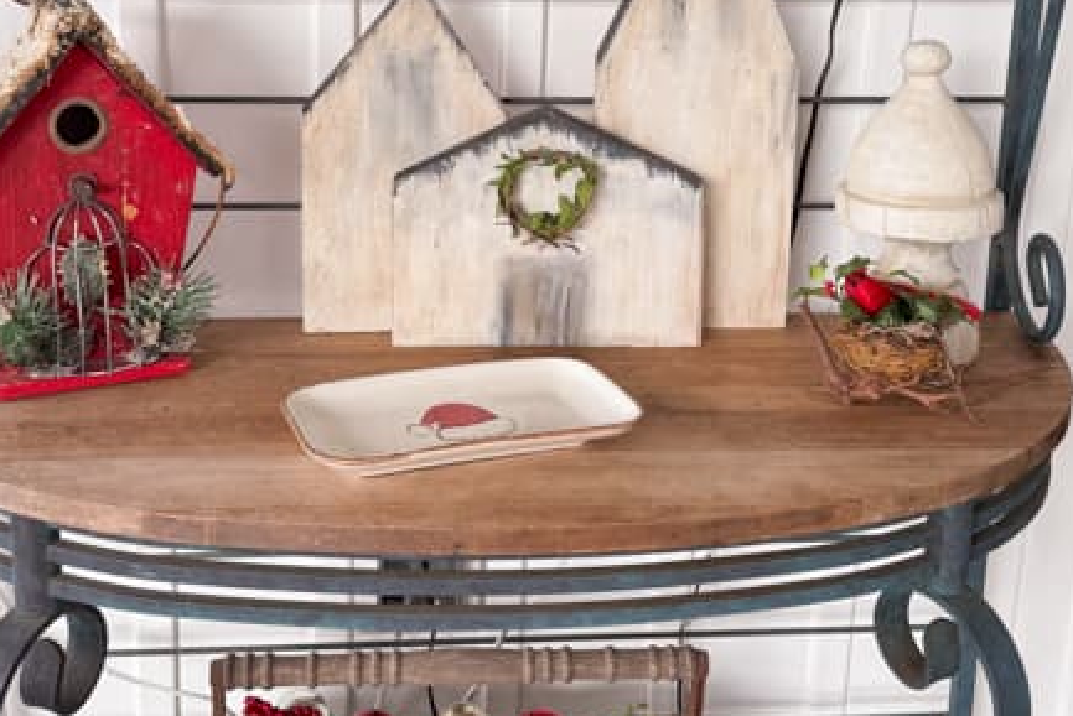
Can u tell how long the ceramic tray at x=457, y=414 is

0.26 m

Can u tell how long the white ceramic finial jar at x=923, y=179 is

0.25 m

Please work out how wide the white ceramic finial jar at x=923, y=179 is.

0.12 m

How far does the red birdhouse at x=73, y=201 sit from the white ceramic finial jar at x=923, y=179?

0.67 m

